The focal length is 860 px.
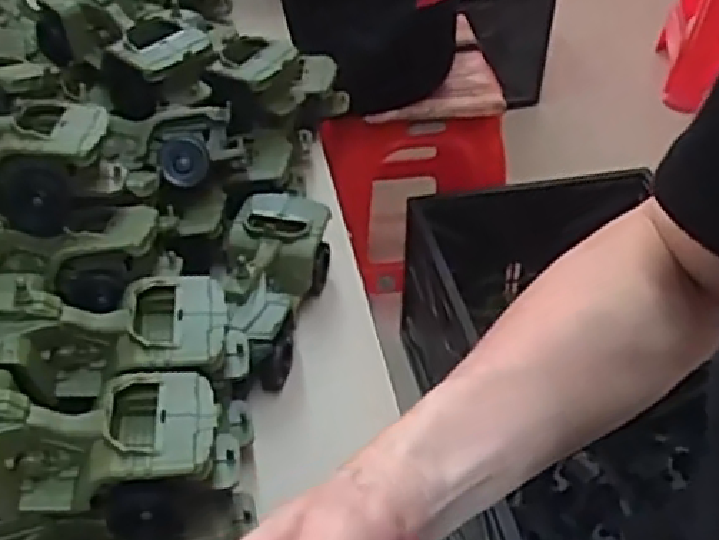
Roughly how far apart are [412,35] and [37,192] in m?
0.845

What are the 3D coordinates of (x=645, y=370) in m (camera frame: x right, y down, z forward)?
(0.125, 0.044, 0.393)

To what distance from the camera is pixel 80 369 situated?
544 millimetres

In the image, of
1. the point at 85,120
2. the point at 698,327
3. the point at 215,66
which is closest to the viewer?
the point at 698,327

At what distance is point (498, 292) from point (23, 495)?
1.227 metres

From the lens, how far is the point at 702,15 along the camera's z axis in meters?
2.145

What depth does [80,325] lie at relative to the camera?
528 mm

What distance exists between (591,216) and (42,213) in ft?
3.873

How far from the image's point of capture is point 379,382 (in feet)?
2.613

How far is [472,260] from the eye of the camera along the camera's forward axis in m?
1.551

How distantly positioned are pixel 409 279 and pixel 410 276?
0.016 m

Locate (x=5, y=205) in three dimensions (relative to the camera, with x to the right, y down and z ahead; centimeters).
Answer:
(-24.2, -4.5, 57.0)

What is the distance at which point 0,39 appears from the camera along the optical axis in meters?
0.705

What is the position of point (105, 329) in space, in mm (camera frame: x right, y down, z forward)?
(-162, 38, 536)

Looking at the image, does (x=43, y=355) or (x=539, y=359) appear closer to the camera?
(x=539, y=359)

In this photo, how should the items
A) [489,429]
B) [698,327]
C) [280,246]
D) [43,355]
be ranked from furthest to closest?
[280,246] → [43,355] → [698,327] → [489,429]

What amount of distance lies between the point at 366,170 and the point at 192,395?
3.280 feet

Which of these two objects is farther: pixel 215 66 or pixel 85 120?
pixel 215 66

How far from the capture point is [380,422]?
31.18 inches

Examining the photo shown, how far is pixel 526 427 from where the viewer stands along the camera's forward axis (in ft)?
1.163

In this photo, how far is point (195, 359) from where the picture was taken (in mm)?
519

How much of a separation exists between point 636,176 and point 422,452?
1280 mm

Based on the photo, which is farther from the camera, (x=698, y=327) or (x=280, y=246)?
(x=280, y=246)
